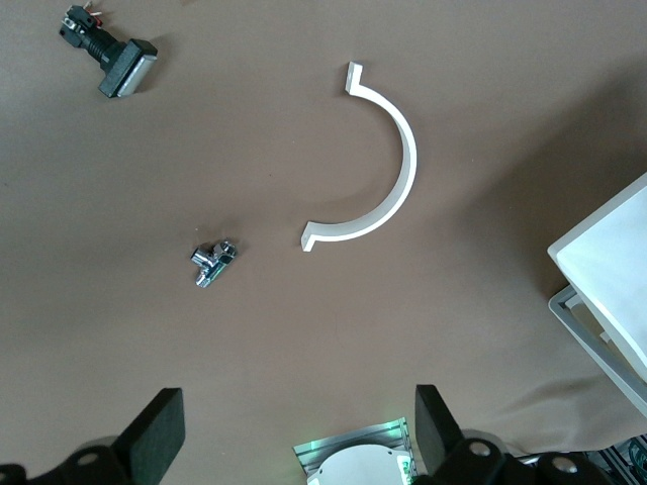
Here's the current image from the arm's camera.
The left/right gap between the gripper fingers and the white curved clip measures 1 inch to the right.
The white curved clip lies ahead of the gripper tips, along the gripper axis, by 10 inches.
